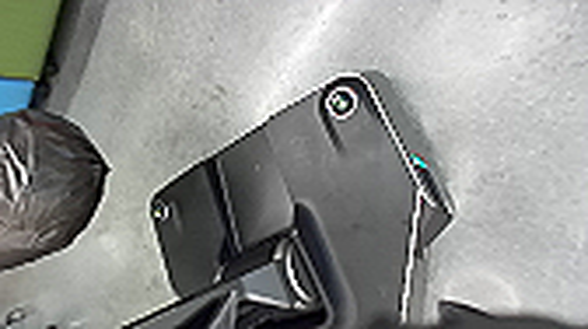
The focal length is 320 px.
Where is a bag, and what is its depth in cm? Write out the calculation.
Location: (47, 187)
Endpoints: (54, 117), (54, 250)
Apparent size = 250 - 117 = 133 px
True size ≈ 23.2 cm
Distance = focal length · true size / apparent size = 320 · 23.2 / 133 = 55.8 cm
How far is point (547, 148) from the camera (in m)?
0.662
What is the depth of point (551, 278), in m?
0.675
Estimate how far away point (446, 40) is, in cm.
73.1
